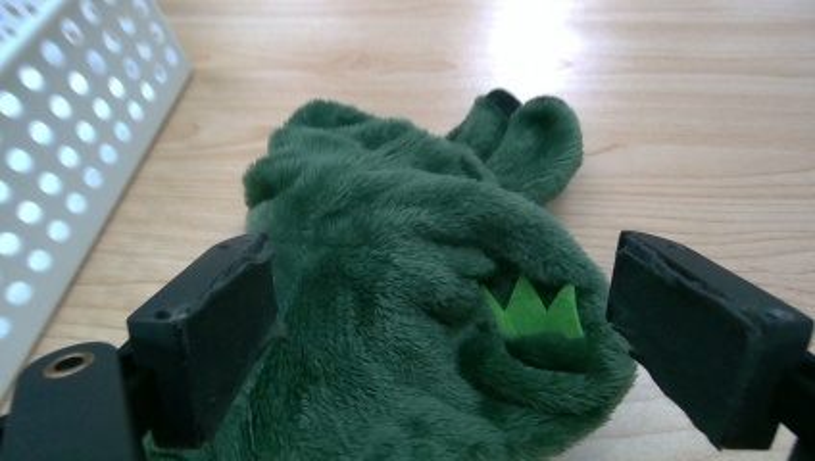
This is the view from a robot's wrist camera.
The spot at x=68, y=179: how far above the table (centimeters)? 3.3 cm
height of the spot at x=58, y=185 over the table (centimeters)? 3.5 cm
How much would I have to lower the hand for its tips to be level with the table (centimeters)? 7.1 cm
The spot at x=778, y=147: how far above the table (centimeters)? 0.0 cm
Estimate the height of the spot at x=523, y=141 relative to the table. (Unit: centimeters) 2.4 cm
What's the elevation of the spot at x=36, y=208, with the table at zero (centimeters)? 3.8 cm
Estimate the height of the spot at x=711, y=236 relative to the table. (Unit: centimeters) 0.0 cm
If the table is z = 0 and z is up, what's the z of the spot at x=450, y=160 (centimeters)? 4.2 cm
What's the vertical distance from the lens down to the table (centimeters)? 17.2 cm
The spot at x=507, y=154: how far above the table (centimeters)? 2.3 cm
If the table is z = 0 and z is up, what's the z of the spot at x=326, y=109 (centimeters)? 4.0 cm
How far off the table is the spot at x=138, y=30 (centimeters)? 4.7 cm
